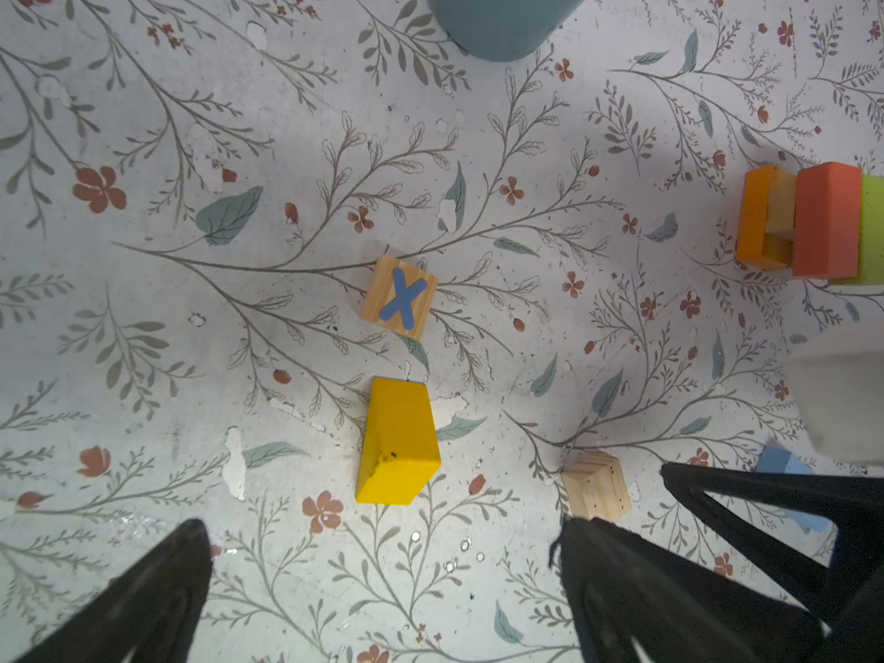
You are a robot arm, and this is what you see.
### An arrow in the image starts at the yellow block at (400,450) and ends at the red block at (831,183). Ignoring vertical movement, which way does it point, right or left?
right

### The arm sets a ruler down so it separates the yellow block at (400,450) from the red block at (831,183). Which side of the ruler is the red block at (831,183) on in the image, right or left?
right

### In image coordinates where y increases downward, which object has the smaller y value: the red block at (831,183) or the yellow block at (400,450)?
the red block

